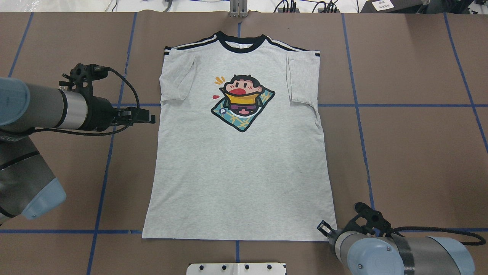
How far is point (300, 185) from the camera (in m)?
0.804
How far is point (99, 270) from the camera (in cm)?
71.5
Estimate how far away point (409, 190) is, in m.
0.799
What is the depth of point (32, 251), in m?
0.733
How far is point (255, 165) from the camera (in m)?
0.824
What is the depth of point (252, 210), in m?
0.778
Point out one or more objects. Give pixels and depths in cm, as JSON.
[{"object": "grey cartoon print t-shirt", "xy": [239, 152], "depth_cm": 83.9}, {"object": "aluminium frame post", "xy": [238, 8], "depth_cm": 98.8}]
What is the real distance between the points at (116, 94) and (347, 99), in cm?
78.8
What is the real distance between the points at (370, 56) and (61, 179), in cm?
110.6
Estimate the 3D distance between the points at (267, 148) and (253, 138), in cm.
5.3
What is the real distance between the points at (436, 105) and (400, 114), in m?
0.130
